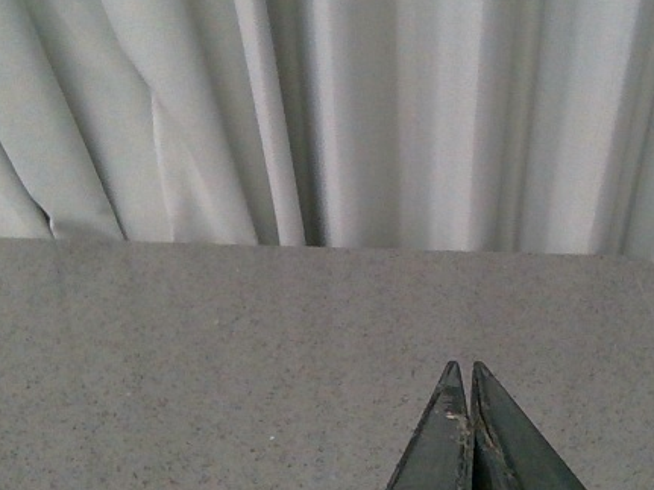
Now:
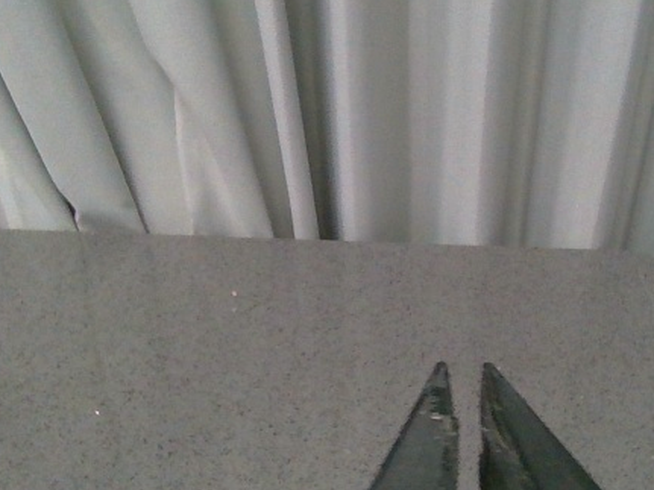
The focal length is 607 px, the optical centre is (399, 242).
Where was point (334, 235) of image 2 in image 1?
[321, 242]
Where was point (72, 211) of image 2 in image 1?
[46, 218]
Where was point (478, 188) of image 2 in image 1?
[470, 193]
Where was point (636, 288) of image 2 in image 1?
[634, 297]
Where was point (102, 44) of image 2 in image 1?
[74, 44]
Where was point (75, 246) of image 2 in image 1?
[49, 255]
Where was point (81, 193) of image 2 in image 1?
[55, 199]
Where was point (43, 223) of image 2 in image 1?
[16, 231]
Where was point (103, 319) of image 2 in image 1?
[78, 334]
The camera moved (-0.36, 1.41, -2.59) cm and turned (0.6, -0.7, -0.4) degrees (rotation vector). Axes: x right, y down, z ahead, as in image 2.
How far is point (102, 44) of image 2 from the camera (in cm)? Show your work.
Match in image 1: (74, 44)
Lens distortion: small
Without the rotation = (74, 44) rotated by (-0.6, 0.7, 0.4) degrees = (86, 50)
Shift in x = 86 − 102 = -16 px
Pixels from centre = 86 − 399 = -313 px
Depth = (focal length × move right − pixels from centre × move ahead) / shift = (607 × (-0.36) − (-313) × (-2.59)) / (-16) = (-218.52 − 810.67) / (-16) = -1029.19 / (-16) = 64.3 cm
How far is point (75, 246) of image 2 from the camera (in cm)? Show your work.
Match in image 1: (49, 255)
Lens distortion: small
Without the rotation = (49, 255) rotated by (-0.6, 0.7, 0.4) degrees = (59, 259)
Shift in x = 59 − 75 = -16 px
Pixels from centre = 59 − 399 = -340 px
Depth = (focal length × move right − pixels from centre × move ahead) / shift = (607 × (-0.36) − (-340) × (-2.59)) / (-16) = (-218.52 − 880.6) / (-16) = -1099.12 / (-16) = 68.7 cm
